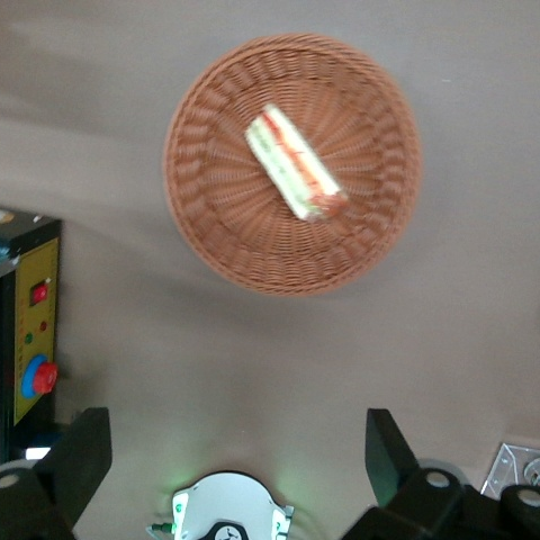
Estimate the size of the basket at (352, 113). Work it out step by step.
Real size ≈ 29.3 cm
Edge pixels: (293, 34), (293, 295)
Apparent size = 295 - 34 = 261 px
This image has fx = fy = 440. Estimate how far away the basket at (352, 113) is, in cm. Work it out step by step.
Depth = focal length · real size / apparent size = 440 · 29.3 / 261 = 49.4 cm
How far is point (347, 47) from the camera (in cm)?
45.7
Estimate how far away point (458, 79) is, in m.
0.51
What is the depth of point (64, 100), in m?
0.53
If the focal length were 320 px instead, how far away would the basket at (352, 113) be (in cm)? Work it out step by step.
Depth = focal length · real size / apparent size = 320 · 29.3 / 261 = 35.9 cm
